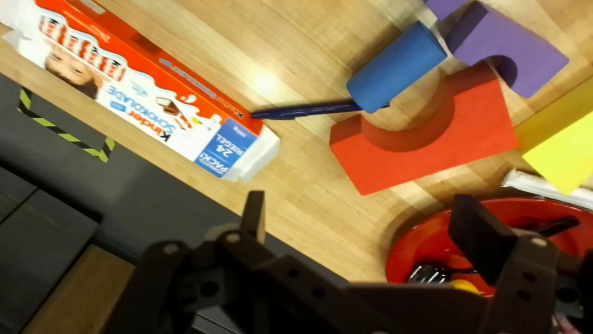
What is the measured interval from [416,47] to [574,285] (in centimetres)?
19.9

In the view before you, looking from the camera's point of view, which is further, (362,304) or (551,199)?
(551,199)

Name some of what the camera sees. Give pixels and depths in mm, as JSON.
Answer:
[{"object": "dark pen", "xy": [305, 110], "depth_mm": 343}, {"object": "Kinder chocolate box", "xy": [139, 97], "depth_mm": 328}, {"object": "blue cylinder", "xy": [396, 67], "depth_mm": 273}, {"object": "red plate", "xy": [397, 255], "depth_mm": 432}, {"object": "purple arch block", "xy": [509, 37], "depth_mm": 246}, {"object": "round cutout", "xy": [445, 162], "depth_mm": 314}]

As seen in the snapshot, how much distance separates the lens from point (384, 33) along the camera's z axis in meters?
0.293

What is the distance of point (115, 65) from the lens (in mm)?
311

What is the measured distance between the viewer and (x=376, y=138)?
33.1cm

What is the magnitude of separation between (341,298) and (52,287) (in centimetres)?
217.6

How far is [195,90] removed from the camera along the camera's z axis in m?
0.319

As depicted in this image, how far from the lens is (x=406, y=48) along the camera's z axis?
0.265 meters

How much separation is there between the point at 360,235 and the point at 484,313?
1.277 ft

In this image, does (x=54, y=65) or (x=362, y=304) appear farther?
(x=54, y=65)

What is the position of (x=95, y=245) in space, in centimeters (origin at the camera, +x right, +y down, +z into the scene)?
(-122.3, 47.5, 206.7)

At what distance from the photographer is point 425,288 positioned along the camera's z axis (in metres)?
0.095

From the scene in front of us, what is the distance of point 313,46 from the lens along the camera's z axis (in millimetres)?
308

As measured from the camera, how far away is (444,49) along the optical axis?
29.1 centimetres

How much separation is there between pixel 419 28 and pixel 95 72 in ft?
0.945

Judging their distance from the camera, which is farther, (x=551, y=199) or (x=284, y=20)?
(x=551, y=199)

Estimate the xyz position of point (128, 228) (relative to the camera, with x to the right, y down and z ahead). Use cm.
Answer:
(-101.9, 37.1, 205.4)
